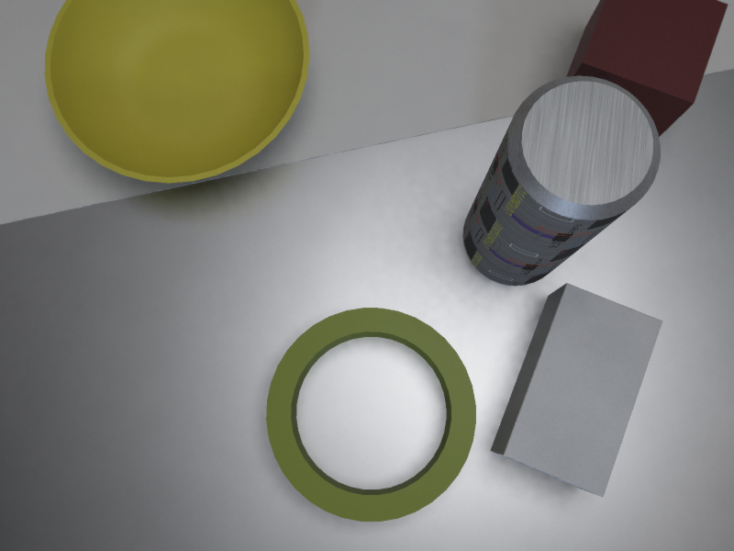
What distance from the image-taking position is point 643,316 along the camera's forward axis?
32.5 centimetres

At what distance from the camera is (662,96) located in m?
0.330

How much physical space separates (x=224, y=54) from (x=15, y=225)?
0.479 feet

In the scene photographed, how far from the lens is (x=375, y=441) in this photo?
0.352m

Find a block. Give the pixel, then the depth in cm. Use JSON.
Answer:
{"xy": [651, 50], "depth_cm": 33.1}

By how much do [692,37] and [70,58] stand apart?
31.2 centimetres

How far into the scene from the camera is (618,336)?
32.3 cm

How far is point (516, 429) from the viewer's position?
0.316m

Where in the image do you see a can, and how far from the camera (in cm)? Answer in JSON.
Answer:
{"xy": [560, 177], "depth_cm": 23.7}

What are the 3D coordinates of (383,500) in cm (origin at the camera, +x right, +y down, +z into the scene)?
(0.8, 10.4, 32.3)

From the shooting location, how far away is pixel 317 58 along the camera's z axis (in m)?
0.391

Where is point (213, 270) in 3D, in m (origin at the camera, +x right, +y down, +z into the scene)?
(-0.081, -0.003, 0.369)

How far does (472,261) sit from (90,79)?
22.5cm

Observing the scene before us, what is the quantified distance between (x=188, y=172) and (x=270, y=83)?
6.9cm

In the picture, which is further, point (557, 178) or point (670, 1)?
point (670, 1)

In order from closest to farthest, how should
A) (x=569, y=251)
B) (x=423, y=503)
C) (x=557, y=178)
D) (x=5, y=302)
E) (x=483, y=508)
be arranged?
1. (x=557, y=178)
2. (x=569, y=251)
3. (x=423, y=503)
4. (x=483, y=508)
5. (x=5, y=302)

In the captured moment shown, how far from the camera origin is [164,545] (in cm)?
34.3

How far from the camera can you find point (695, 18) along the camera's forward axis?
0.334 metres

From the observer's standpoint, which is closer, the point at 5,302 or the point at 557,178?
the point at 557,178
